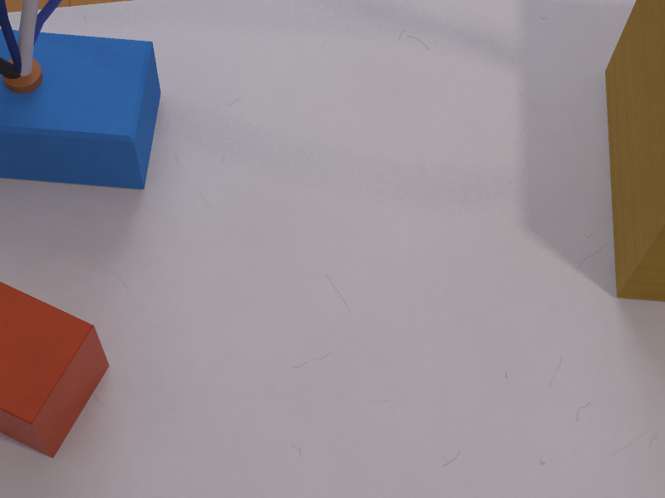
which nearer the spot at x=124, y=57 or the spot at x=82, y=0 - the spot at x=124, y=57
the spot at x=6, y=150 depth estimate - 0.503 m
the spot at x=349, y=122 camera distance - 0.550 m
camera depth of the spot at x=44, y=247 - 0.512 m
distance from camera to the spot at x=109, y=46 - 0.510 m
